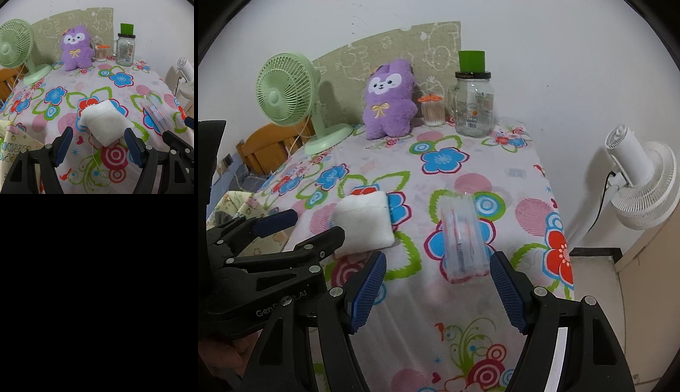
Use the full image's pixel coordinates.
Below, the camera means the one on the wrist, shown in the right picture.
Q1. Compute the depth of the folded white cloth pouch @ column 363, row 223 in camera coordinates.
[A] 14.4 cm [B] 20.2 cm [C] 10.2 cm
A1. [B]

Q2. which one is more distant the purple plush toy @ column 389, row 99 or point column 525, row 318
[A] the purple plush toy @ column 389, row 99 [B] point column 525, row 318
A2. [A]

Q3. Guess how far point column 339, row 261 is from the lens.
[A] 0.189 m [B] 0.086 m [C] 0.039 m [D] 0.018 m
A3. [A]

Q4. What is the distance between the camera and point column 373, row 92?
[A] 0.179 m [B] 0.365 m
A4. [B]

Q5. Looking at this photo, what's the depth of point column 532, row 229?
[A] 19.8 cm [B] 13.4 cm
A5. [A]

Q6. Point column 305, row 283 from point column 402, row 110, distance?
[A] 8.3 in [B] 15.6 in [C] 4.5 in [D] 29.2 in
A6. [B]

